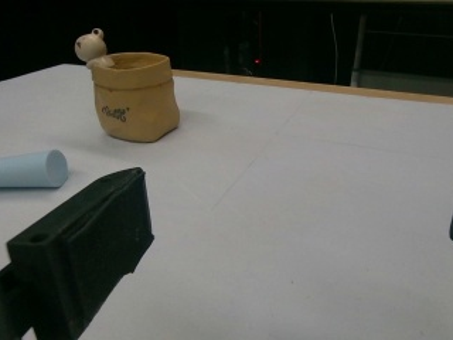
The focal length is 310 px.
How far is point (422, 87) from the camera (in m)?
1.54
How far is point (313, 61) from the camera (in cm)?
168.9
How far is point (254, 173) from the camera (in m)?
0.27
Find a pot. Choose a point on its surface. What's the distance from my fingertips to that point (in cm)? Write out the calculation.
Where the fingertips would meet: at (298, 187), depth ≈ 11.2 cm
Pot: at (136, 97), depth ≈ 29.5 cm
Ahead = object depth - fingertip depth = 29.5 - 11.2 = 18.3 cm
Right of the fingertips ≈ -14.1 cm
Down from the fingertips ≈ -7.6 cm
Straight-line distance = √(ahead² + right² + down²) = √(18.3² + (-14.1)² + (-7.6)²) = 24.3 cm
